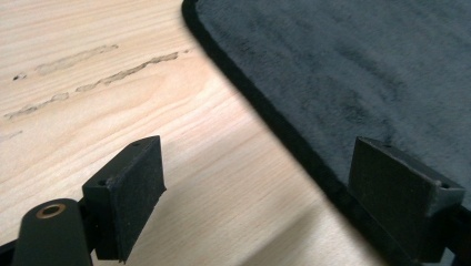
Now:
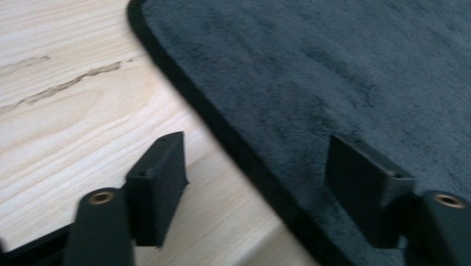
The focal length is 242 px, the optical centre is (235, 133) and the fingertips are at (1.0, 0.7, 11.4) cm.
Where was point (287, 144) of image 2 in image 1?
[326, 129]
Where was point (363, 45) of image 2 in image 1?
[391, 47]
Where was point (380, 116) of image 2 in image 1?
[407, 110]
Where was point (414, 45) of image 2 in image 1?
[439, 49]
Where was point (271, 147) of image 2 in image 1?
[313, 130]
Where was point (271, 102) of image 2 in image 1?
[311, 93]
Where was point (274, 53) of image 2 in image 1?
[312, 51]
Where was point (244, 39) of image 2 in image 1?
[285, 37]
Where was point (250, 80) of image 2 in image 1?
[292, 73]
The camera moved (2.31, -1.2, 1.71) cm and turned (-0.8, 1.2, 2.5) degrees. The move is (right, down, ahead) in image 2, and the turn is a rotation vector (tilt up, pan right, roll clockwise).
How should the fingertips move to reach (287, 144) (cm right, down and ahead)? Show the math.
Same point in image 1: (326, 129)
Lens distortion: small
With the camera's turn undone = (326, 129) rotated by (0.8, -1.2, -2.5) degrees = (320, 122)
Parallax in x = 320 - 287 = 33 px
Pixels from centre = 320 - 235 = 85 px
Depth = (focal length * move right - pixels from centre * move ahead) / parallax = (242 * 2.31 - 85 * 1.71) / 33 = (559.02 - 145.35) / 33 = 413.67 / 33 = 12.5 cm
Right of the camera = (x - centre x) * depth / focal length = (287 - 235) * 12.5 / 242 = 2.7 cm
Down from the camera = (y - centre y) * depth / focal length = (144 - 133) * 12.5 / 242 = 0.6 cm
Offset = (right, down, depth) - fingertips = (2.7, 0.6, 12.5) - (1.0, 0.7, 11.4) = (1.7, -0.1, 1.1) cm
Between the fingers? maybe
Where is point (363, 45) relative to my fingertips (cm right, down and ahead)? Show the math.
Same point in image 1: (391, 47)
Lens distortion: small
With the camera's turn undone = (391, 47) rotated by (0.8, -1.2, -2.5) degrees = (381, 38)
Parallax in x = 381 - 363 = 18 px
Pixels from centre = 381 - 235 = 146 px
Depth = (focal length * move right - pixels from centre * move ahead) / parallax = (242 * 2.31 - 146 * 1.71) / 18 = (559.02 - 249.66) / 18 = 309.36 / 18 = 17.2 cm
Right of the camera = (x - centre x) * depth / focal length = (363 - 235) * 17.2 / 242 = 9.1 cm
Down from the camera = (y - centre y) * depth / focal length = (45 - 133) * 17.2 / 242 = -6.3 cm
Offset = (right, down, depth) - fingertips = (9.1, -6.3, 17.2) - (1.0, 0.7, 11.4) = (8.1, -7.0, 5.8) cm
Between the fingers? no
